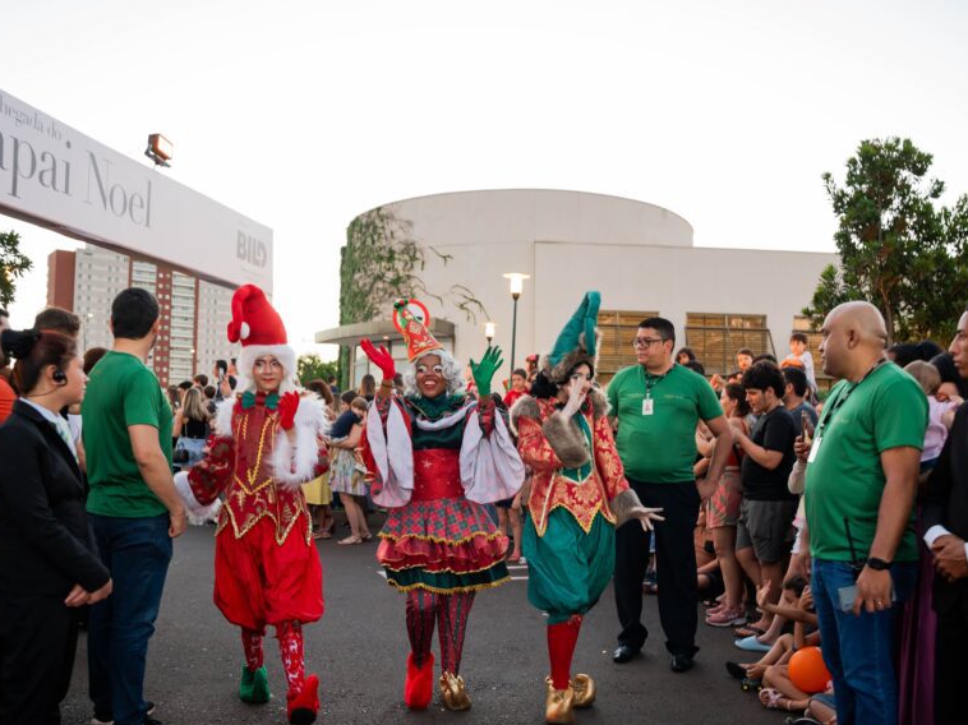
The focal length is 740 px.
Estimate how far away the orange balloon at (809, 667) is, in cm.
425.8
